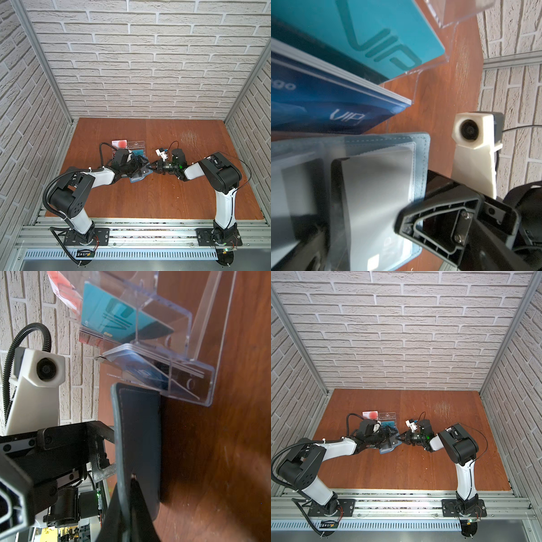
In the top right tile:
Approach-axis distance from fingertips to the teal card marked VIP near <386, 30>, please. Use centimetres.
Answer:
1.6 centimetres
